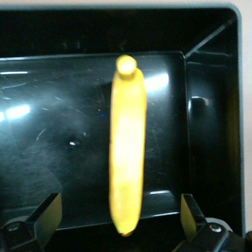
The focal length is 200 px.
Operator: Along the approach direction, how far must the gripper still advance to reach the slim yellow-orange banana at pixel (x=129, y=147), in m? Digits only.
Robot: 0.064
